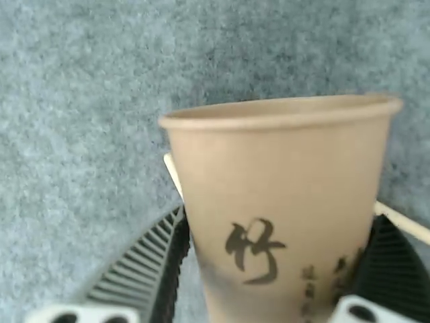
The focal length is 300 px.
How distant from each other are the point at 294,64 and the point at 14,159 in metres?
0.137

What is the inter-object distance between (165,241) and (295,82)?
3.40 inches

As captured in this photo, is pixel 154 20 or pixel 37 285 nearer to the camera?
pixel 154 20

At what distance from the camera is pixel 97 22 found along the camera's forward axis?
0.441 feet

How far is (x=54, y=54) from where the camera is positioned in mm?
137

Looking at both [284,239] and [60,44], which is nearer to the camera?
[284,239]

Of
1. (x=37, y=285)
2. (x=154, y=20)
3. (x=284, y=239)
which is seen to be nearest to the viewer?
(x=284, y=239)

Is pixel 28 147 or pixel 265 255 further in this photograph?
pixel 28 147

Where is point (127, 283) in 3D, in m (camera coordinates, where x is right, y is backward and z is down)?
(-0.023, -0.083, 0.033)

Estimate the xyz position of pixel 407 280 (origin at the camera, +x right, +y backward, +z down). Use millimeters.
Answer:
(49, -77, 30)

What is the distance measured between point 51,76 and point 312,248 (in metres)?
0.131

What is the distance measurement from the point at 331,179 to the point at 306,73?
75mm

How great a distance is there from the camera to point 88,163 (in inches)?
5.63

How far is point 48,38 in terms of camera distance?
0.136 meters

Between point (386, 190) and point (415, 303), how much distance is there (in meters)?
0.077

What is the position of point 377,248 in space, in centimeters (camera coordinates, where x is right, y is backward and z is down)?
(4.9, -9.1, 2.6)

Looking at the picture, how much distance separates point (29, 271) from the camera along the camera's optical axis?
0.152 metres

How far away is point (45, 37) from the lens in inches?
5.37

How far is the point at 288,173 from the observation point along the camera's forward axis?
0.234 feet

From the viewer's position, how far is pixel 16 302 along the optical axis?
0.509 feet

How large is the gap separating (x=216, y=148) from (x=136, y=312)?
0.145 ft

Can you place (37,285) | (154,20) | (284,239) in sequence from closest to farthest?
(284,239) → (154,20) → (37,285)

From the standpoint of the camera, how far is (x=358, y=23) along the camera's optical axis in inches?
5.05
